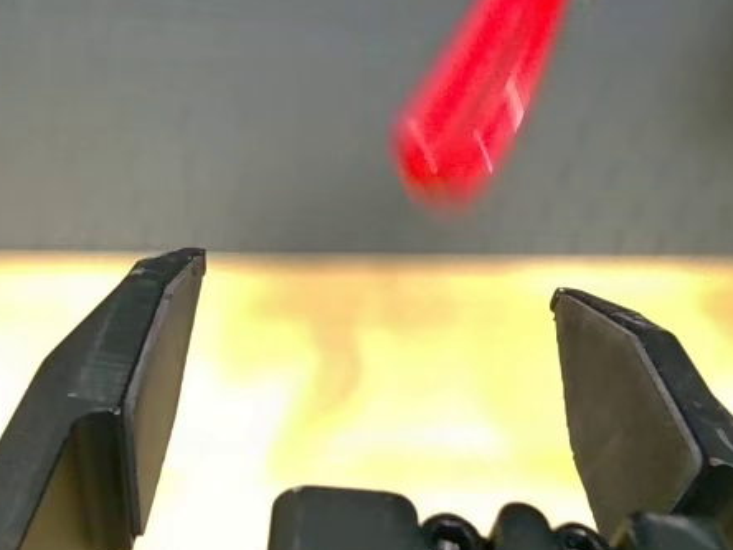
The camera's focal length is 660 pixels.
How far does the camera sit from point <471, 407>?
27.6 cm
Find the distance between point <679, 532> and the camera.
6.8 cm
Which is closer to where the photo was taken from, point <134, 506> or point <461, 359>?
point <134, 506>
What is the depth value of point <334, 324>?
29.7 cm
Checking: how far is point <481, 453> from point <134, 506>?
19.7 cm
